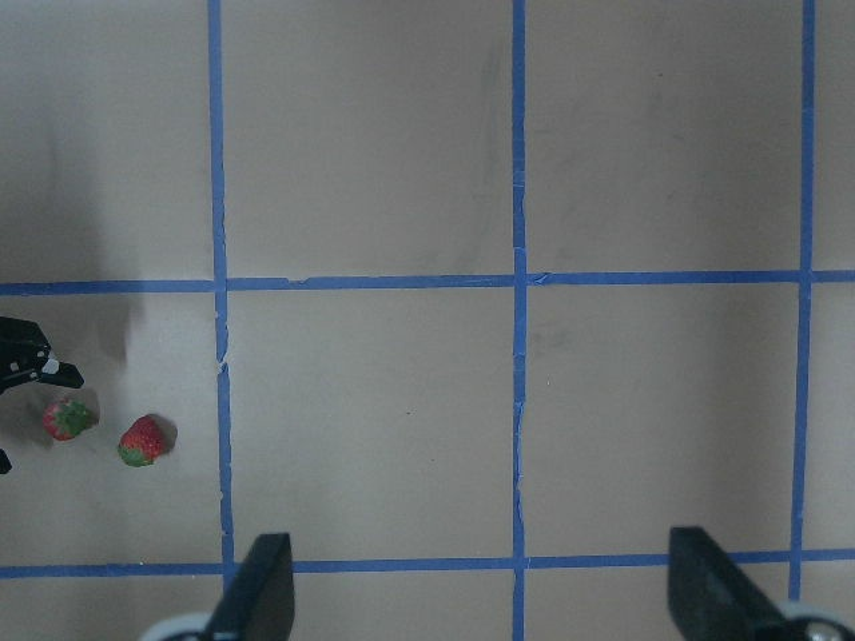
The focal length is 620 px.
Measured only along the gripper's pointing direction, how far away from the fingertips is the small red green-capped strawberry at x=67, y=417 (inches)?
12.5 inches along the approach axis.
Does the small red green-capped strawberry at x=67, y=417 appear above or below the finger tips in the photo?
In the photo, the small red green-capped strawberry at x=67, y=417 is above the finger tips.
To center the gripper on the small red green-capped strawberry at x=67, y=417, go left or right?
My answer: left.
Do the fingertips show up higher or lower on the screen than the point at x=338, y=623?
The fingertips are higher in the photo.
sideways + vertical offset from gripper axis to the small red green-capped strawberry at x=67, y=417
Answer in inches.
It's 11.8 inches left and 2.0 inches down.
